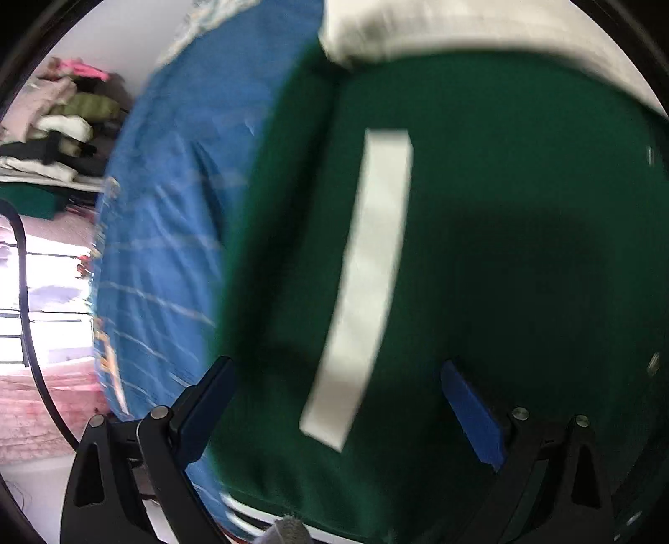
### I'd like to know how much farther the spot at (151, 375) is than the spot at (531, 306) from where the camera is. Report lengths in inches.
4.8 inches

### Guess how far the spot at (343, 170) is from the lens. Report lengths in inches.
5.6 inches

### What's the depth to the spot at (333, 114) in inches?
5.8 inches

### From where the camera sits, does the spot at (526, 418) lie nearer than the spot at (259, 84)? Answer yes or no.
yes

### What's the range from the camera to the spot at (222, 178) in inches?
7.1 inches

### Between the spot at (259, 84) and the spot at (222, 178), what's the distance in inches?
3.9 inches

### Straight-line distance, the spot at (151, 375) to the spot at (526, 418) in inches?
12.9 inches

